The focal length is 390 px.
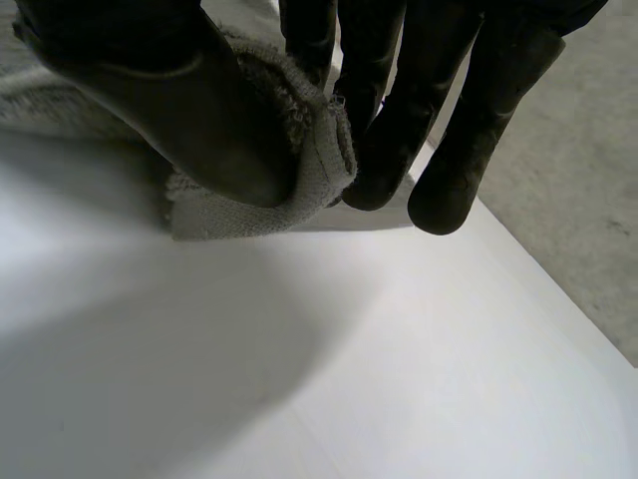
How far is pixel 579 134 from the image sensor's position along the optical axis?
531mm

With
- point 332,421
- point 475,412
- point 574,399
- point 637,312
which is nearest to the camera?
point 332,421

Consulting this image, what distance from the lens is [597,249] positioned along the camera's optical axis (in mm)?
544

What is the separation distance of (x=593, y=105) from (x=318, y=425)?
564 mm

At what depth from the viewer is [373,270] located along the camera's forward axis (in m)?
0.273

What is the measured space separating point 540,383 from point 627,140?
1.244ft

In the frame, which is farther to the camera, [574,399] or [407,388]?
[574,399]

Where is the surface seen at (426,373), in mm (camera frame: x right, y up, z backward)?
(69, -85, -243)

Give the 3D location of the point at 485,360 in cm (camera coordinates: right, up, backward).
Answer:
(12.6, -9.2, -28.8)

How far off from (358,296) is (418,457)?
0.093 metres

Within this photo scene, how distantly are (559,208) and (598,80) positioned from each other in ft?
0.566

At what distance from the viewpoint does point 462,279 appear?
13.88 inches

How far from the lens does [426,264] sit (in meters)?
0.327

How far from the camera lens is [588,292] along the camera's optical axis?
0.560 meters

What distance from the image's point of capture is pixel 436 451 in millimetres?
209

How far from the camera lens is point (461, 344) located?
0.282 metres

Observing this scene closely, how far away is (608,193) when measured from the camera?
0.526 meters

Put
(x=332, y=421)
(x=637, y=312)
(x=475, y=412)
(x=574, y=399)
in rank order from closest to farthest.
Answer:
1. (x=332, y=421)
2. (x=475, y=412)
3. (x=574, y=399)
4. (x=637, y=312)

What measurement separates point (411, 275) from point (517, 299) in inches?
7.21

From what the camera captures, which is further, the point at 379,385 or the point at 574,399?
the point at 574,399

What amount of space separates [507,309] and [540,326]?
0.062m

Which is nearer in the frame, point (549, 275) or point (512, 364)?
point (512, 364)

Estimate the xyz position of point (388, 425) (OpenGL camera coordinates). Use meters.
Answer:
(0.038, -0.098, -0.203)
